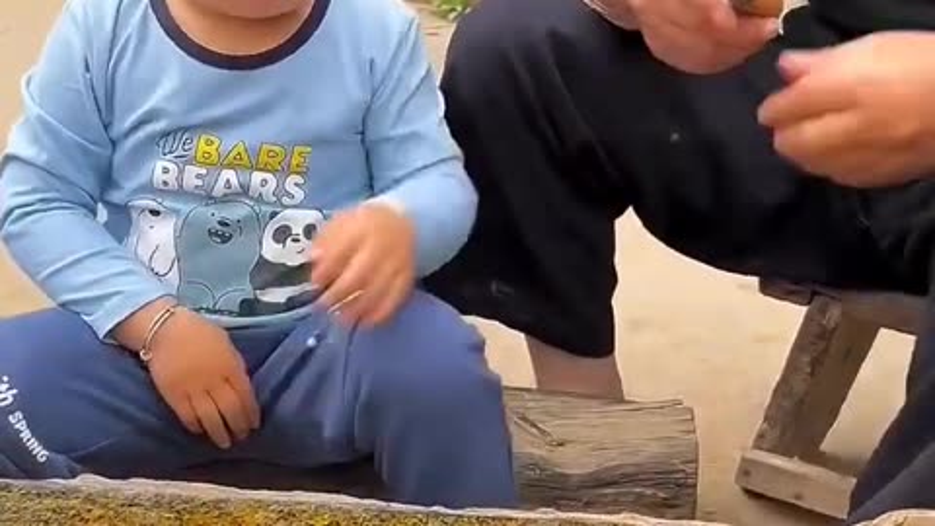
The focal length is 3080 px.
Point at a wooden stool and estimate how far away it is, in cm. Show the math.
Location: (819, 392)
Endpoints: (778, 499), (856, 293)
Span in pixels = sqrt((856 - 778)**2 + (499 - 293)**2) = 220 px
Real span ~ 21.2 cm
Distance from the camera = focal length * real span / span in pixels = 3080 * 21.2 / 220 = 296.8 cm
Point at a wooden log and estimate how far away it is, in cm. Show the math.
Location: (548, 458)
Endpoints: (178, 478), (696, 450)
Span in pixels = sqrt((696 - 178)**2 + (478 - 450)**2) = 519 px
Real span ~ 43.1 cm
Distance from the camera = focal length * real span / span in pixels = 3080 * 43.1 / 519 = 255.8 cm
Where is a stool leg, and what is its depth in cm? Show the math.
Location: (815, 380)
Endpoints: (780, 454), (846, 314)
Span in pixels = sqrt((846 - 780)**2 + (454 - 314)**2) = 155 px
Real span ~ 14.9 cm
Distance from the camera = focal length * real span / span in pixels = 3080 * 14.9 / 155 = 296.1 cm
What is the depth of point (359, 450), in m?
2.40
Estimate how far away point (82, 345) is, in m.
2.38
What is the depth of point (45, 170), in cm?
239.0
